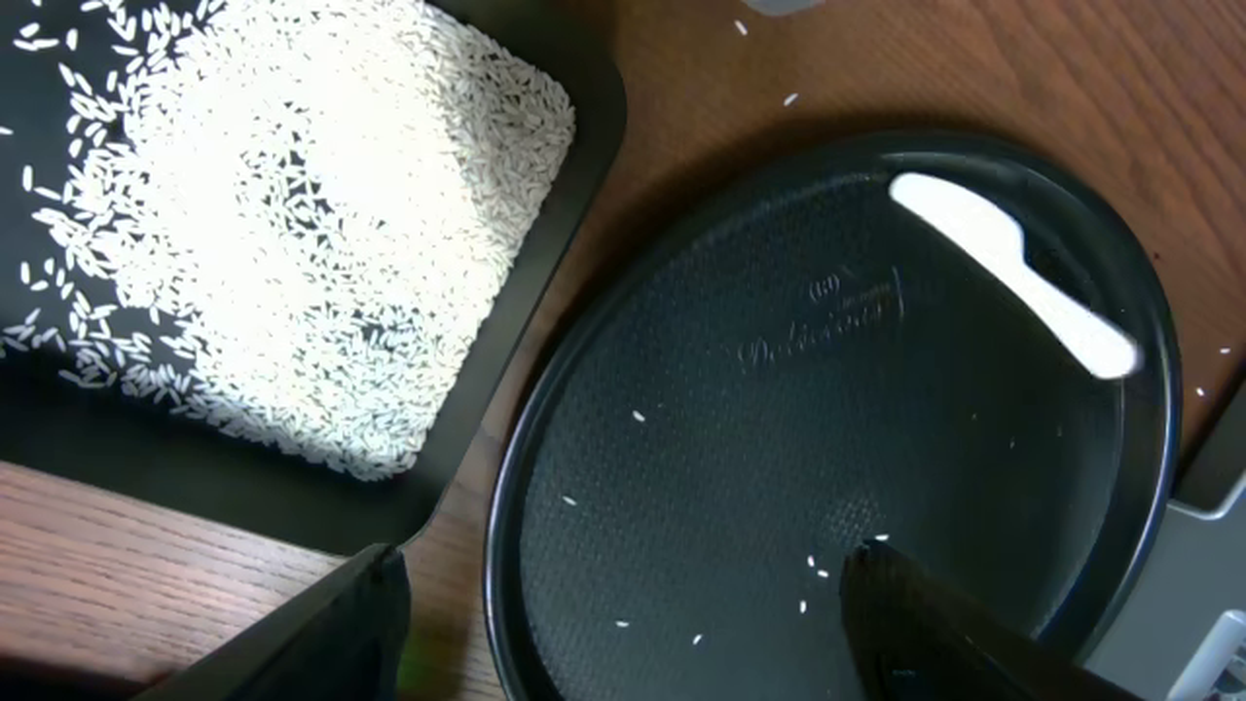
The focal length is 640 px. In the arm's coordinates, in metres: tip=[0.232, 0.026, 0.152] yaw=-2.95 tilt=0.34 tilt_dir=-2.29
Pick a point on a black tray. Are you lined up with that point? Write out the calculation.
Black tray: pixel (88, 437)
Where the gripper would land: (516, 342)
Gap right in the picture ≈ -0.138 m
Gap up in the picture ≈ -0.022 m
Picture right, in the arm's axes = (cos(yaw), sin(yaw)) = (cos(-2.95), sin(-2.95)) = (-0.982, -0.190)
Picture up, in the arm's axes = (-sin(yaw), cos(yaw)) = (0.190, -0.982)
Move = gap right × picture right + gap up × picture up = -0.138 × (-0.982, -0.190) + (-0.022) × (0.190, -0.982) = (0.131, 0.048) m
Target = tip + move = (0.232, 0.026) + (0.131, 0.048) = (0.363, 0.074) m
Distance to move = √(0.131² + 0.048²) = 0.140 m
Lined up (within 0.02 m)? 0.140 ≥ 0.02, so no
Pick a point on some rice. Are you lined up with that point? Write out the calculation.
Rice: pixel (300, 215)
Where the gripper would land: (516, 342)
Gap right in the picture ≈ -0.070 m
Gap up in the picture ≈ 0.047 m
Picture right, in the arm's axes = (cos(yaw), sin(yaw)) = (cos(-2.95), sin(-2.95)) = (-0.982, -0.190)
Picture up, in the arm's axes = (-sin(yaw), cos(yaw)) = (0.190, -0.982)
Move = gap right × picture right + gap up × picture up = -0.070 × (-0.982, -0.190) + 0.047 × (0.190, -0.982) = (0.078, -0.033) m
Target = tip + move = (0.232, 0.026) + (0.078, -0.033) = (0.310, -0.007) m
Distance to move = √(0.078² + (-0.033)²) = 0.085 m
Lined up (within 0.02 m)? 0.085 ≥ 0.02, so no
